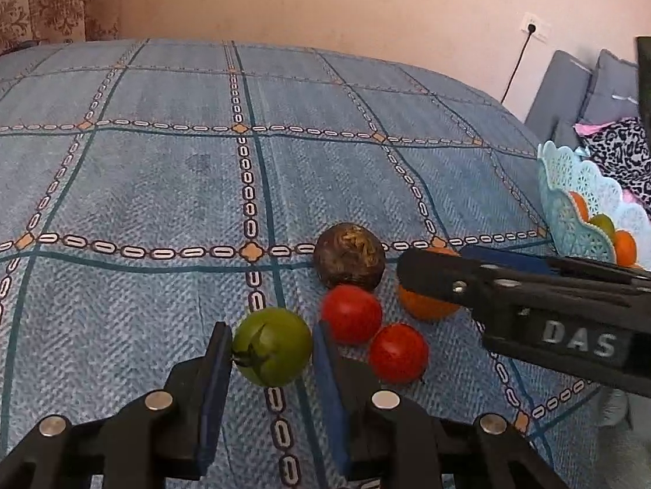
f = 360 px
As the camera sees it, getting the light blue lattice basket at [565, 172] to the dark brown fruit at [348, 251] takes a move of 259 mm to the left, 74 mm down and 92 mm back.
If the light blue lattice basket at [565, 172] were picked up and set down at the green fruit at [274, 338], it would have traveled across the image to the left.
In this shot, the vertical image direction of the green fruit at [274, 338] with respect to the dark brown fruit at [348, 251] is down.
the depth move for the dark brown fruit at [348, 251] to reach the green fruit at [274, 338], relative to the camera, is closer
